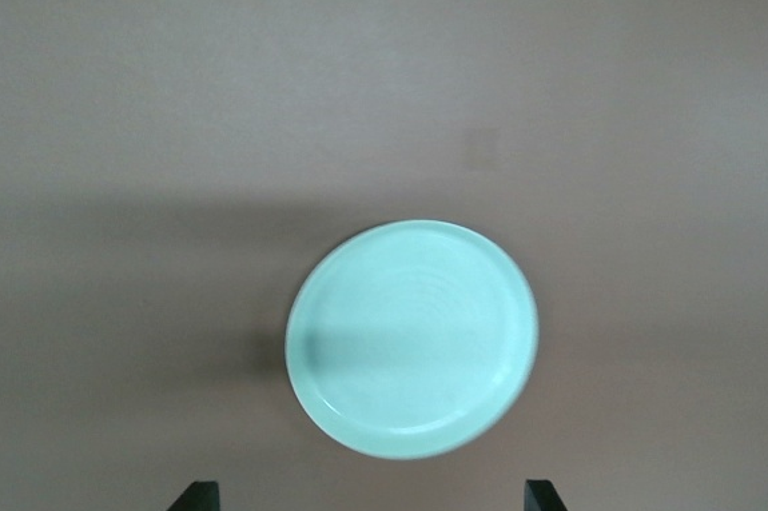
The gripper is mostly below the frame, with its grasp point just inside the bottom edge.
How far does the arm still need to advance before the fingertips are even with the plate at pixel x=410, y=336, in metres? 0.227 metres
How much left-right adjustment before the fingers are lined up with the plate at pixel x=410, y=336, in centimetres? right 1.4 centimetres
